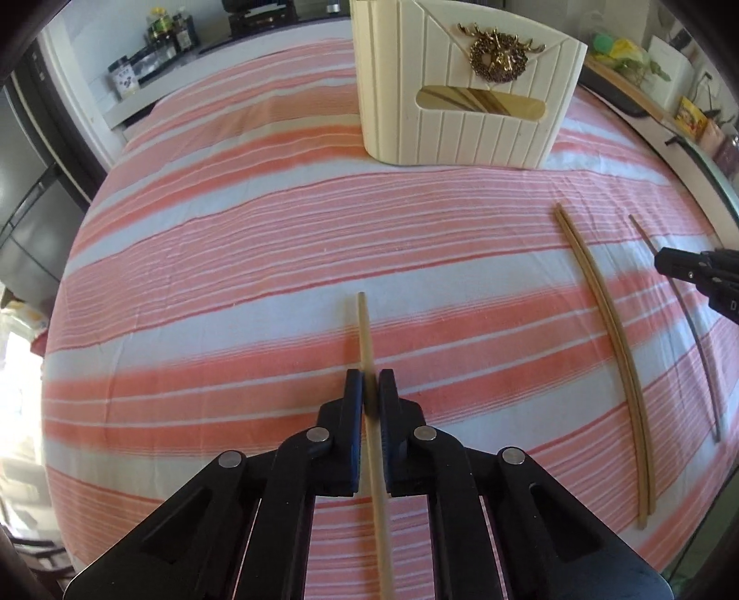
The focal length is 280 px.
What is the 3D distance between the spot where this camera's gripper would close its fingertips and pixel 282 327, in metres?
0.05

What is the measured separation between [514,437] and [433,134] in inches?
7.43

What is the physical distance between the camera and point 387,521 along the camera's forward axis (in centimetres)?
9.8

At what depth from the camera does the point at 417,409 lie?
95 mm

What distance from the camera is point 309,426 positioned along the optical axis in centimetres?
12.0

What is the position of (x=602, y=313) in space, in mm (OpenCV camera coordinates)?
(147, 5, 133)

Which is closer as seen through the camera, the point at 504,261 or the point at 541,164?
the point at 504,261

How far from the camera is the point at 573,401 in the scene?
0.376 ft

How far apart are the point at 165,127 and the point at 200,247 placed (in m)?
0.30

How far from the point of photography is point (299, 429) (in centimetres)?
11.9

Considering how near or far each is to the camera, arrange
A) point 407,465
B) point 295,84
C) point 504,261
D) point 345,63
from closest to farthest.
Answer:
point 407,465 < point 504,261 < point 295,84 < point 345,63

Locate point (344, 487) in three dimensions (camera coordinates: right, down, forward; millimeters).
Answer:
(-6, 49, 66)

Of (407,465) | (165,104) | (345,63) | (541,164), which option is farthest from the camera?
(165,104)

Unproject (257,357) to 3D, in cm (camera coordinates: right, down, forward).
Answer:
(-5.5, 2.6, 13.4)

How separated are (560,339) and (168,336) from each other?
22.6 cm

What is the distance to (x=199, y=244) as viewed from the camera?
0.549ft

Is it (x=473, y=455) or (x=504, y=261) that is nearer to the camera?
(x=473, y=455)

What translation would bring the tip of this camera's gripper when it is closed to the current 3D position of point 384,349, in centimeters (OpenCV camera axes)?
(0.8, -1.4, 0.3)

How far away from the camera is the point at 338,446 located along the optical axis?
0.251 feet

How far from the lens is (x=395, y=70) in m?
0.12

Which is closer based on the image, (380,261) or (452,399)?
(452,399)

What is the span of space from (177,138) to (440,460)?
396 mm

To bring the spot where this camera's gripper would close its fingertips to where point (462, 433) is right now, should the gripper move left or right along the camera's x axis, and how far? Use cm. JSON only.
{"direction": "right", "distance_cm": 4.3}

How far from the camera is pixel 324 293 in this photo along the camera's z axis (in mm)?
148

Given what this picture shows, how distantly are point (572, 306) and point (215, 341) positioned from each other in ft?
0.67

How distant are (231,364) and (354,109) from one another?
0.824 feet

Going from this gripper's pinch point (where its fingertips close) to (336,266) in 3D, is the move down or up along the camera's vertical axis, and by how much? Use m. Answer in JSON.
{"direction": "up", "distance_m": 0.056}
